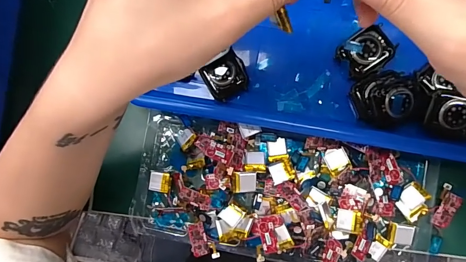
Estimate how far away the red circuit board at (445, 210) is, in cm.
28.5
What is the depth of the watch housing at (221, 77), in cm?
30.5
